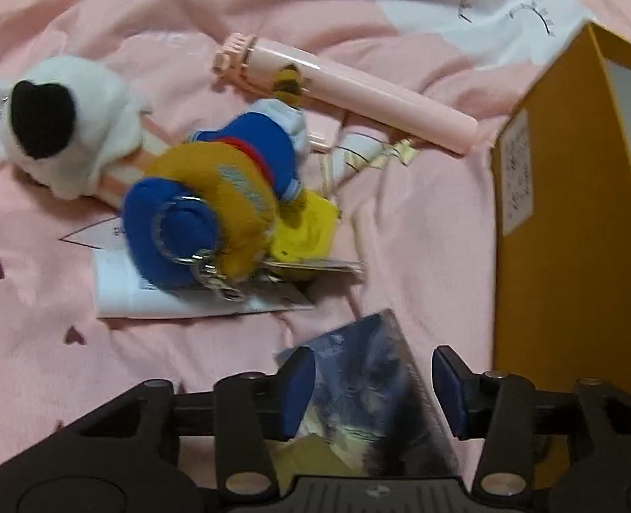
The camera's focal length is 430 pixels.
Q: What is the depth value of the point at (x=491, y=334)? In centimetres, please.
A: I'd estimate 21.3 cm.
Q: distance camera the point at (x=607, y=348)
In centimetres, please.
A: It's 12.4 cm away.
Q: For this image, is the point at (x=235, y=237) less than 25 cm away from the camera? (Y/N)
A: Y.
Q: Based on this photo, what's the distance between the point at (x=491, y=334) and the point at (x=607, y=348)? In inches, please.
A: ~3.5 in
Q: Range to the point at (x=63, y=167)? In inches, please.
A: I'd say 7.5 in.
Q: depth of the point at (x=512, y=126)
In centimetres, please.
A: Approximately 23.3 cm.
